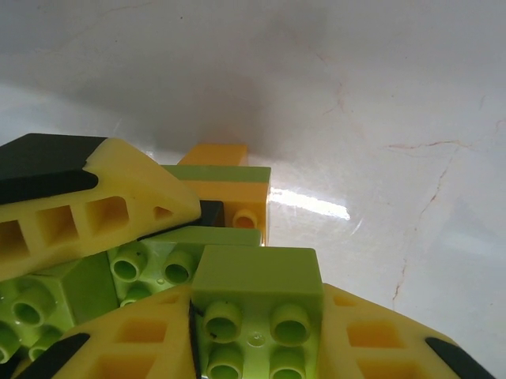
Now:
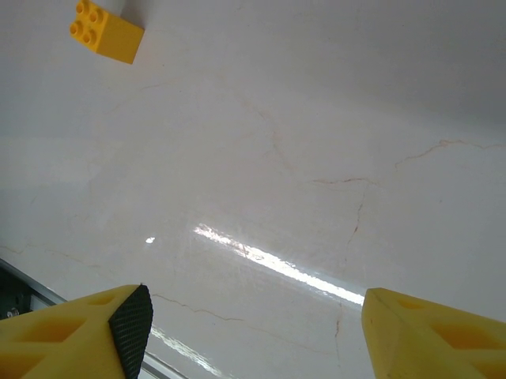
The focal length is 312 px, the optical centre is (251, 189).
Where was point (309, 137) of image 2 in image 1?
[390, 91]
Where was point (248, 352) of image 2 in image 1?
hidden
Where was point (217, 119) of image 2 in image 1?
[248, 64]
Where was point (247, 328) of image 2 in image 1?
hidden
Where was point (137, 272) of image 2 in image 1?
hidden
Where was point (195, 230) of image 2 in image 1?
hidden
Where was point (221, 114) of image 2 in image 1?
[256, 56]
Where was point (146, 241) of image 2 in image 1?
hidden
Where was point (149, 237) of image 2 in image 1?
hidden
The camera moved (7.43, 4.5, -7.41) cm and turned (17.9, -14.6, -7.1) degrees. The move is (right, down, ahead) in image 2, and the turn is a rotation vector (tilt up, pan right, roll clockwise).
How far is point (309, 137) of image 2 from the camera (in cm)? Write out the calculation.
In image 1: (390, 91)
Lens distortion: small
Corrected for the turn = (390, 91) rotated by (-17.9, 14.6, 7.1) degrees = (498, 209)
Shift in x = 498 - 309 = 189 px
Pixels from centre = 498 - 251 = 247 px
Depth = (focal length · move right - pixels from centre · move ahead) / shift = (312 · 7.43 - 247 · (-7.41)) / 189 = (2318.16 - (-1830.27)) / 189 = 4148.43 / 189 = 21.9 cm
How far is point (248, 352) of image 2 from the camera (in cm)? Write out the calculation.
In image 1: hidden, so can't triangulate
Depth ≈ 26.2 cm
